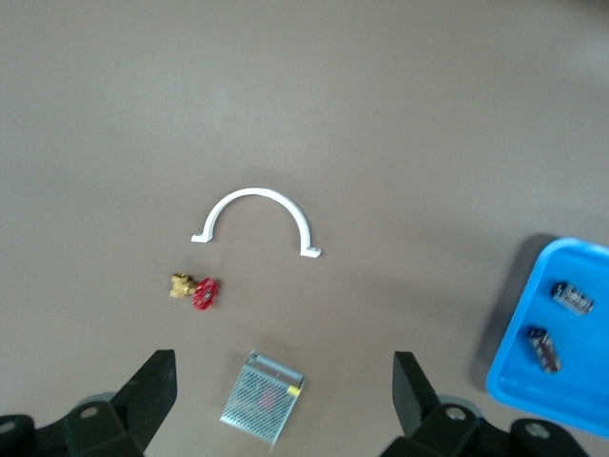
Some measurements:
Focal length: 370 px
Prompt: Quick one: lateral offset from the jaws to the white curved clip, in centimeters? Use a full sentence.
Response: I need to move sideways to line up with the white curved clip, and the move is 1.0 centimeters right.

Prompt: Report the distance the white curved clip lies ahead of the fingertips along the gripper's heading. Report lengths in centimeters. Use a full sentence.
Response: To be level with the white curved clip, the gripper must still advance 39.1 centimeters.

